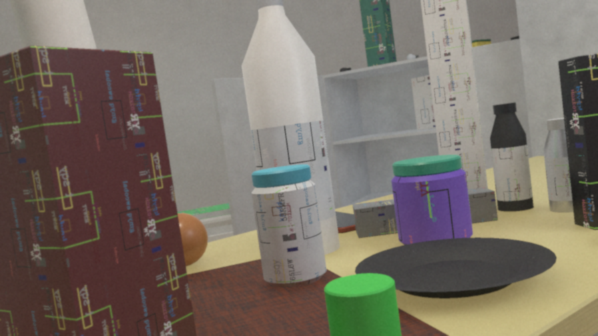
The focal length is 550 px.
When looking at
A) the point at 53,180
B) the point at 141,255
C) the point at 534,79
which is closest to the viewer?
the point at 53,180

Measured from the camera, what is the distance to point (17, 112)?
22.9 centimetres

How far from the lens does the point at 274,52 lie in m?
0.621

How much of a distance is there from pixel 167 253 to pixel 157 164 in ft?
0.145

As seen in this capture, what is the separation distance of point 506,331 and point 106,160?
0.277 metres

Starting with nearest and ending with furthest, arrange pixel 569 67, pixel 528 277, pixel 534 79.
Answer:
pixel 528 277 < pixel 569 67 < pixel 534 79

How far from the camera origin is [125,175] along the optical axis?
0.829ft

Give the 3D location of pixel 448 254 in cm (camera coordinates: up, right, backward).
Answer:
(-8.5, 14.6, -54.0)

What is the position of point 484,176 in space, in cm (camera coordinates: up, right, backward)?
(-1.2, 25.9, -77.0)

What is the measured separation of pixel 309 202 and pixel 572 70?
0.321 meters

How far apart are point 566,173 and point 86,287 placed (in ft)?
2.058

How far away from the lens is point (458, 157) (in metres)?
0.613

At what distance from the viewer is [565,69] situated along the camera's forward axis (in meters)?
0.603

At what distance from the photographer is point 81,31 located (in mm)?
519

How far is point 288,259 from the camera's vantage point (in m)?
0.521

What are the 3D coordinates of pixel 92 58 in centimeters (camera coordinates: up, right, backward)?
(4.8, -9.1, -24.3)

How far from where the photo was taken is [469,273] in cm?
48.2

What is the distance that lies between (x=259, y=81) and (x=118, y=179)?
39.3 cm

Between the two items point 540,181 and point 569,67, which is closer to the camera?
point 569,67

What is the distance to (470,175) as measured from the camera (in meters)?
0.776

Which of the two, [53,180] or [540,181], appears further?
[540,181]

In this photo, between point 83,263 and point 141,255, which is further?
point 141,255

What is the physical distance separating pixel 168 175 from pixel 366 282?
12.0 centimetres
